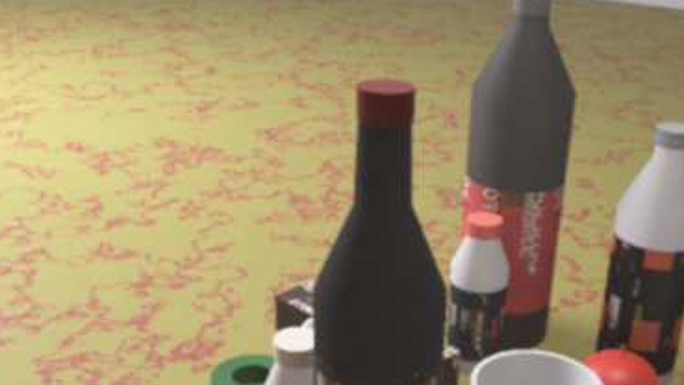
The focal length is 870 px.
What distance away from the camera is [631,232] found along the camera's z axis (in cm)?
67.4

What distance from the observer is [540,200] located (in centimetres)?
72.4

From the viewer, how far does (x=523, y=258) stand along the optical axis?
2.429 ft

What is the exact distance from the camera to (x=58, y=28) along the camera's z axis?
2.157 m

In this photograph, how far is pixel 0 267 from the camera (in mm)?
938

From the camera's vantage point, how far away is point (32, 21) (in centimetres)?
223.5

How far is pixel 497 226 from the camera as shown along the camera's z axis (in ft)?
2.294

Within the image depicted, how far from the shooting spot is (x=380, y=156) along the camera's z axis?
441 millimetres
